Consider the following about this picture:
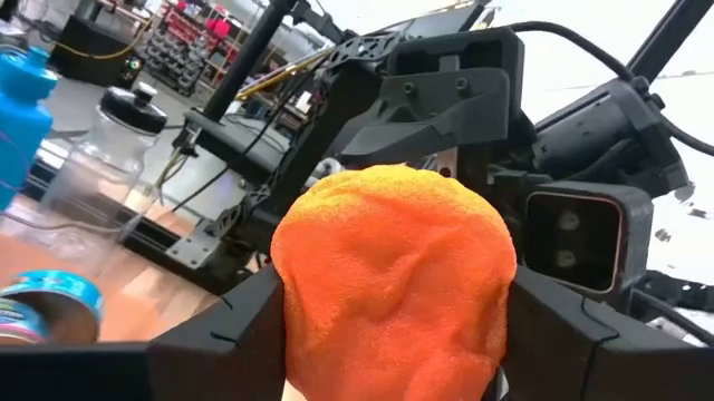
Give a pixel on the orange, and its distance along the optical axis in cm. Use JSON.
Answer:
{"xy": [391, 280], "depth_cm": 8.2}

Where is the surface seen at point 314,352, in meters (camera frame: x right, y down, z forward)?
(-0.011, 0.034, 0.083)

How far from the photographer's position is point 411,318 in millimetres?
84

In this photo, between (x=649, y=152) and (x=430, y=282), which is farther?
(x=649, y=152)

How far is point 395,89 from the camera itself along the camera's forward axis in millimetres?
167

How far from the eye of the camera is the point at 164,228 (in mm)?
588

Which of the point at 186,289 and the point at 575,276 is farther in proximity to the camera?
the point at 186,289

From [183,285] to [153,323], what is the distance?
0.09m

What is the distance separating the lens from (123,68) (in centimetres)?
392.0

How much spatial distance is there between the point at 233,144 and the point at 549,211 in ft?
2.64

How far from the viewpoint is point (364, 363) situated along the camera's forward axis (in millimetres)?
84

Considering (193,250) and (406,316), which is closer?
(406,316)

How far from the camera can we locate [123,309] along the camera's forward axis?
41.7 cm

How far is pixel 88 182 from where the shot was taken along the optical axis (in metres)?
0.40

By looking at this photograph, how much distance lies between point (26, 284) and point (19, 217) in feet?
0.69

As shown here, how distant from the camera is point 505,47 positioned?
0.15 m

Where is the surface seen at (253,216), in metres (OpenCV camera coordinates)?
(-0.150, 0.017, 0.509)

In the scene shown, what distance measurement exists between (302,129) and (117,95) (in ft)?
0.72
